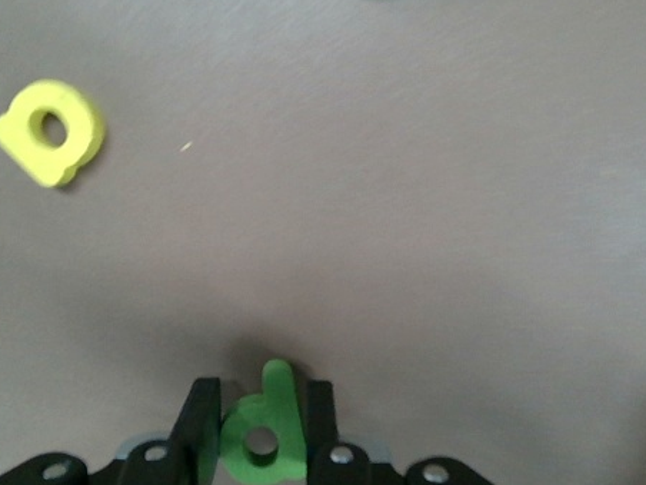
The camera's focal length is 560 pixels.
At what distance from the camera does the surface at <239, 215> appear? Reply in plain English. The camera is 6.2 in from the surface at <239, 215>.
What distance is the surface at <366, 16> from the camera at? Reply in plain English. Estimated at 5.9 in.
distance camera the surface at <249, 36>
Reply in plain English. Around 5.9 in.
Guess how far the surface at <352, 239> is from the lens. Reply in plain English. About 6.3 in.
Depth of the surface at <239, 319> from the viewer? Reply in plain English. Around 6.4 in.
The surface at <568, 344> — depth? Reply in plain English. I'd estimate 6.4 in.
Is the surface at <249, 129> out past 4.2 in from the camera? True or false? true
